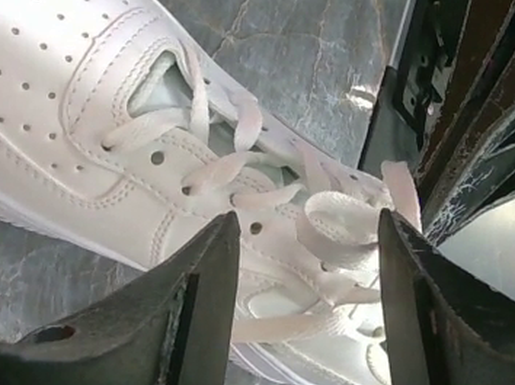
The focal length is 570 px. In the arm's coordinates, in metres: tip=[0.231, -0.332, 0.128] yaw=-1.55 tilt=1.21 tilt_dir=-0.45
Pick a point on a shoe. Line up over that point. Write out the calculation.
Shoe: pixel (6, 57)
Going straight down, the gripper lands at: (190, 222)
Offset right in the picture ≈ -0.054 m
Offset up in the picture ≈ 0.044 m
Picture right, in the arm's axes = (cos(yaw), sin(yaw)) = (cos(-1.55), sin(-1.55)) = (0.021, -1.000)
Picture up, in the arm's axes = (-sin(yaw), cos(yaw)) = (1.000, 0.021)
Move = offset right × picture right + offset up × picture up = -0.054 × (0.021, -1.000) + 0.044 × (1.000, 0.021) = (0.043, 0.055) m
Target = tip + move = (0.231, -0.332) + (0.043, 0.055) = (0.274, -0.277) m
Length of the move = √(0.043² + 0.055²) = 0.070 m
Already lined up (within 0.02 m)? 0.070 ≥ 0.02, so no
